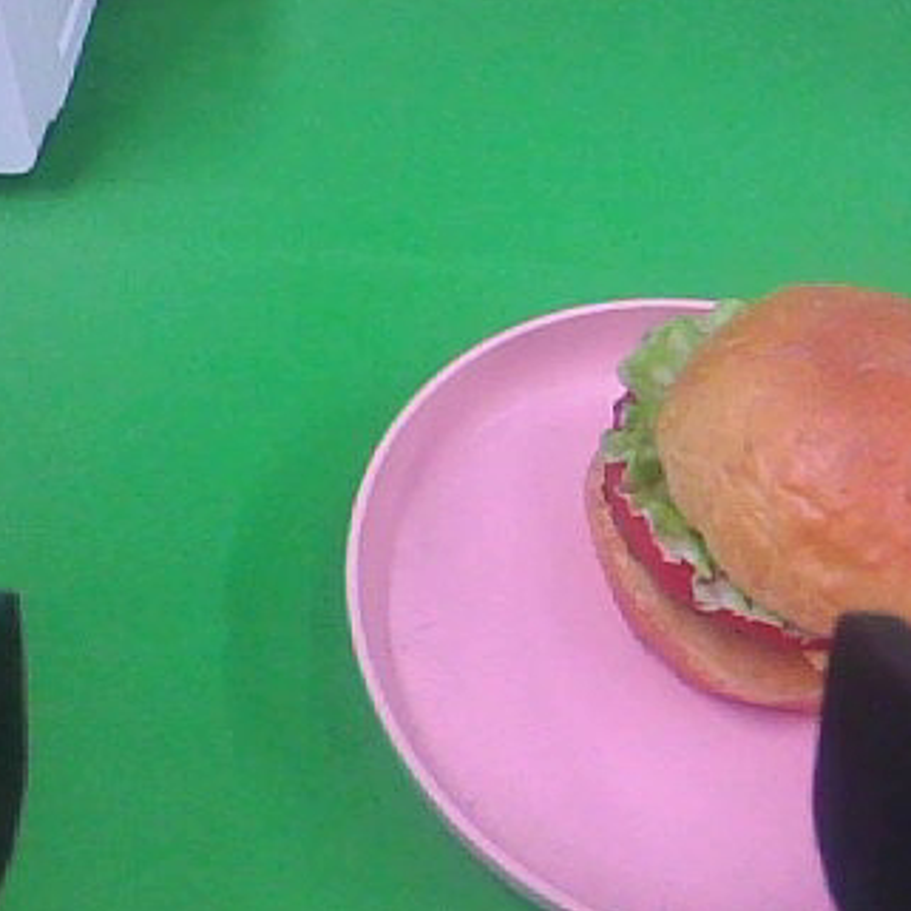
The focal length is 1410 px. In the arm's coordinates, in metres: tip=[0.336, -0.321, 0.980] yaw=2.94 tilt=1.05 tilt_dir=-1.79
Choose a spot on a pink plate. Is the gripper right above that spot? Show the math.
Pink plate: pixel (498, 699)
Where the gripper would land: below the picture
Gap right in the picture ≈ 0.029 m
Gap up in the picture ≈ 0.111 m
Picture right, in the arm's axes = (cos(yaw), sin(yaw)) = (cos(2.94), sin(2.94)) = (-0.980, 0.200)
Picture up, in the arm's axes = (-sin(yaw), cos(yaw)) = (-0.200, -0.980)
Move = gap right * picture right + gap up * picture up = 0.029 * (-0.980, 0.200) + 0.111 * (-0.200, -0.980) = (-0.051, -0.103) m
Target = tip + move = (0.336, -0.321) + (-0.051, -0.103) = (0.285, -0.424) m
Length of the move = sqrt((-0.051)^2 + (-0.103)^2) = 0.115 m
Lined up (within 0.02 m)? 0.115 >= 0.02, so no
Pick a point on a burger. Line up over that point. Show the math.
Burger: pixel (847, 486)
Where the gripper would land: below the picture
Gap right in the picture ≈ 0.104 m
Gap up in the picture ≈ 0.126 m
Picture right, in the arm's axes = (cos(yaw), sin(yaw)) = (cos(2.94), sin(2.94)) = (-0.980, 0.200)
Picture up, in the arm's axes = (-sin(yaw), cos(yaw)) = (-0.200, -0.980)
Move = gap right * picture right + gap up * picture up = 0.104 * (-0.980, 0.200) + 0.126 * (-0.200, -0.980) = (-0.127, -0.103) m
Target = tip + move = (0.336, -0.321) + (-0.127, -0.103) = (0.209, -0.424) m
Length of the move = sqrt((-0.127)^2 + (-0.103)^2) = 0.164 m
Lined up before the move (within 0.02 m)? 0.164 >= 0.02, so no
